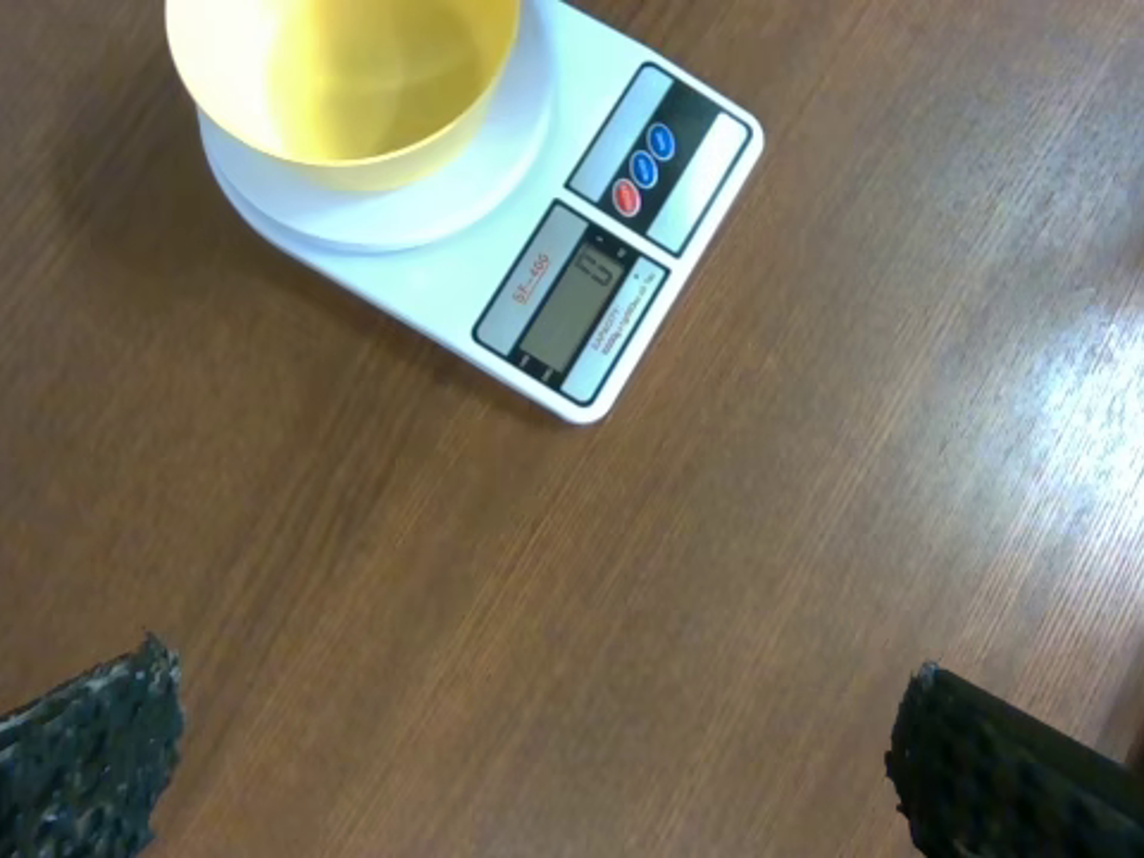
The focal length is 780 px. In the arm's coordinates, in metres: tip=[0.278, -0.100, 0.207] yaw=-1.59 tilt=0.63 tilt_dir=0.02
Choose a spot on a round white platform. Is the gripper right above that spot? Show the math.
Round white platform: at (499, 165)
Where the gripper would land: (559, 609)
Offset right in the image ≈ -0.024 m
Offset up in the image ≈ 0.172 m
Image right, in the arm's axes = (cos(yaw), sin(yaw)) = (cos(-1.59), sin(-1.59)) = (-0.019, -1.000)
Image up, in the arm's axes = (-sin(yaw), cos(yaw)) = (1.000, -0.019)
Move = offset right × image right + offset up × image up = -0.024 × (-0.019, -1.000) + 0.172 × (1.000, -0.019) = (0.172, 0.021) m
New position = tip + move = (0.278, -0.100) + (0.172, 0.021) = (0.450, -0.079) m
Distance to move = √(0.172² + 0.021²) = 0.173 m
Lined up (within 0.02 m)? 0.173 ≥ 0.02, so no
